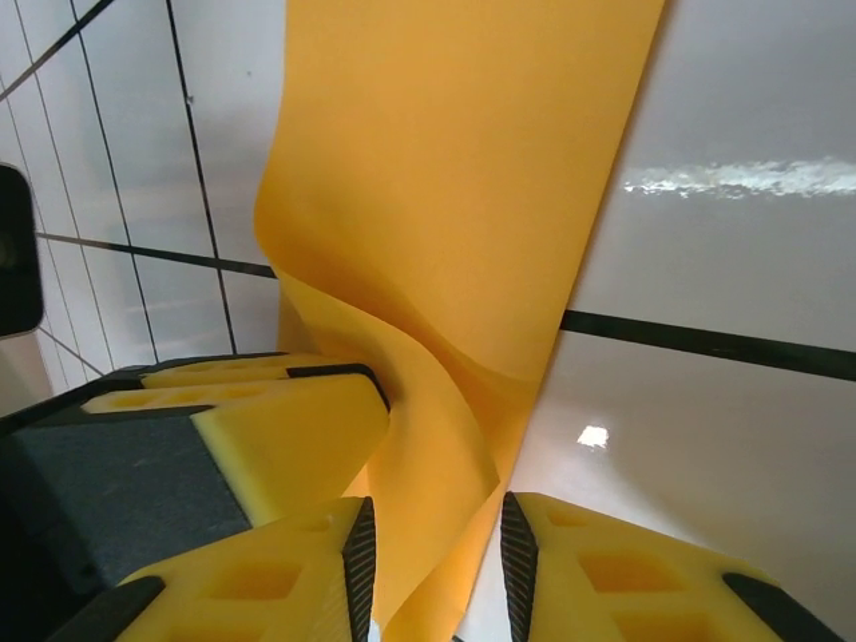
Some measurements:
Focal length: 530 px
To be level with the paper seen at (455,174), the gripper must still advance 0.04 meters.
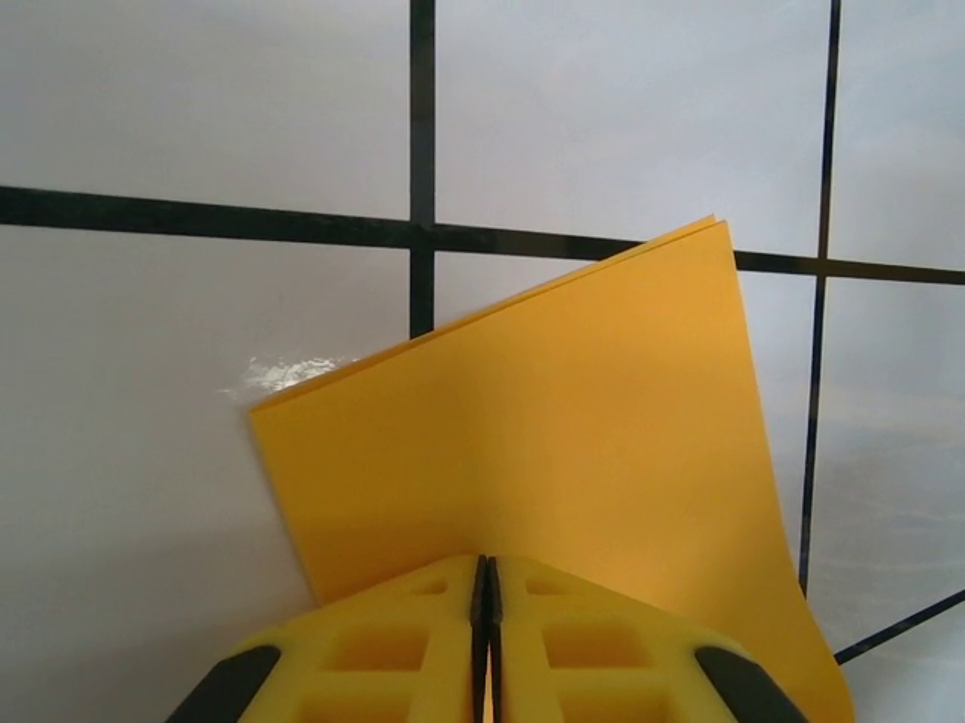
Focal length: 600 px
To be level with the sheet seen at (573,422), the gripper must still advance 0.02 meters.
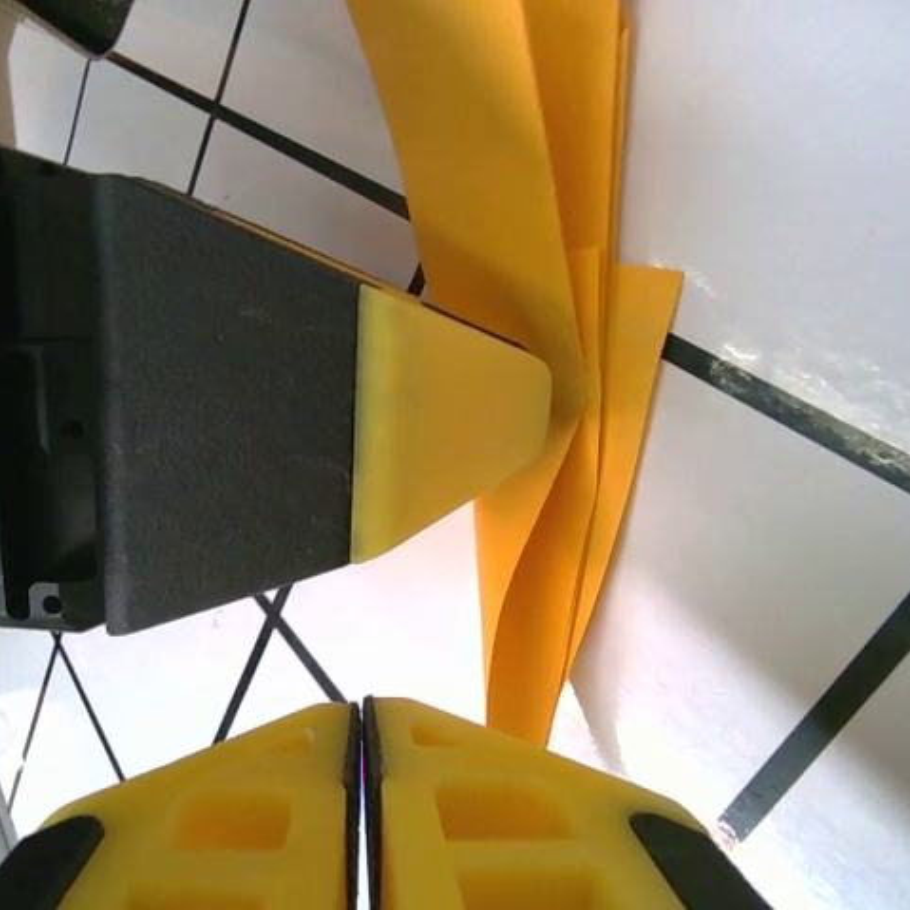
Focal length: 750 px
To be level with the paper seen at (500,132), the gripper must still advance 0.08 meters.
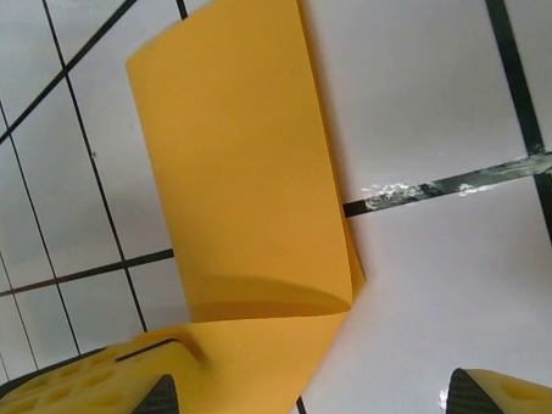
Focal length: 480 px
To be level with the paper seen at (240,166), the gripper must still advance 0.09 meters.
